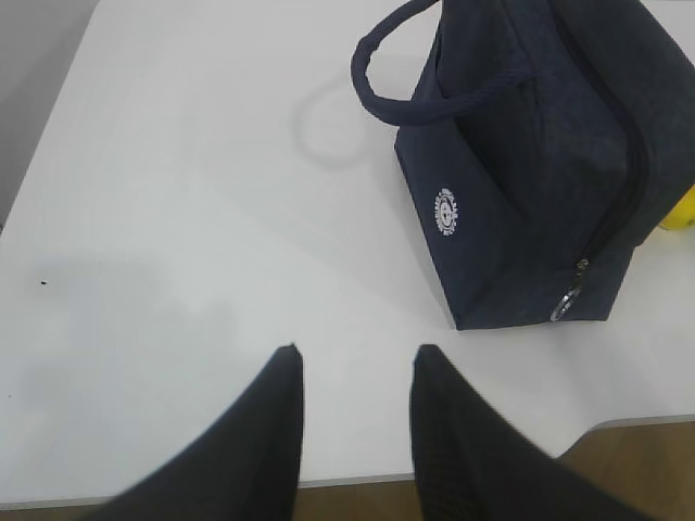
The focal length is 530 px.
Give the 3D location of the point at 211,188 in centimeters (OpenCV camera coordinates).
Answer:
(-11.9, -4.7, 46.6)

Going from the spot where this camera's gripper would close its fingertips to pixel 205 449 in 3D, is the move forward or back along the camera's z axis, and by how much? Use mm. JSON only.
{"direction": "back", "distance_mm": 43}

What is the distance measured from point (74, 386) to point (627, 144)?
0.360 metres

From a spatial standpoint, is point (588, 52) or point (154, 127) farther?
point (154, 127)

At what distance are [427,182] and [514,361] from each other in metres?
0.145

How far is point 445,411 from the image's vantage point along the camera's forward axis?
88 millimetres

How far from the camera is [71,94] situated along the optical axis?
0.539 m

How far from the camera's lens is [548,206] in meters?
0.283

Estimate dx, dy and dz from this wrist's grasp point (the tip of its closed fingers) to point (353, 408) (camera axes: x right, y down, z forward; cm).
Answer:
(0.1, 7.3, 22.9)

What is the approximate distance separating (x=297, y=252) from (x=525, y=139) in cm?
20.8

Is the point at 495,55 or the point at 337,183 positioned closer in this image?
the point at 495,55

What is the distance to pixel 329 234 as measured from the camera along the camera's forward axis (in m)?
0.438

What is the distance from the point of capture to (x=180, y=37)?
23.85 inches

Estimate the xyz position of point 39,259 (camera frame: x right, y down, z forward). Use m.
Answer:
(-0.237, 0.013, 0.414)

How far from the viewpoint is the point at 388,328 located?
0.386 meters

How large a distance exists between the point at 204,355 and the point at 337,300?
4.00 inches

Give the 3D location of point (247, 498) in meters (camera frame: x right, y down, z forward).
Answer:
(-0.012, 0.031, 0.064)

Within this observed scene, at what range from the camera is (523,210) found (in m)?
0.293

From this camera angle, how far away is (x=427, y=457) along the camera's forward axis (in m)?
0.100

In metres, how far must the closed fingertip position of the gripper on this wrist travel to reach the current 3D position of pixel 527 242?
0.209

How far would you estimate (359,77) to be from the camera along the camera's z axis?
1.128 feet

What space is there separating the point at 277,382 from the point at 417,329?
29.9 cm

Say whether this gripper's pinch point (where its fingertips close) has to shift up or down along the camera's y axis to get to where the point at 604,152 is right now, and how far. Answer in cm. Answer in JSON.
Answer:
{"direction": "up", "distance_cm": 8.0}

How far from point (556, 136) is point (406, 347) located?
180 mm
